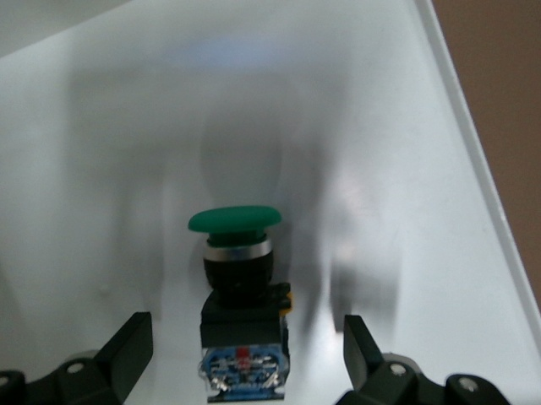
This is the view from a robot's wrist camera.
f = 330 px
Could you tell me how long the green-capped button at pixel [230, 225] is in the real world in cm?
=> 3.6 cm.
How wide do my fingers need to spread to hold the green-capped button at pixel [230, 225] in cm?
=> 1.6 cm.
What's the distance from my viewpoint to the green-capped button at pixel [230, 225] in cm?
=> 13.1 cm.
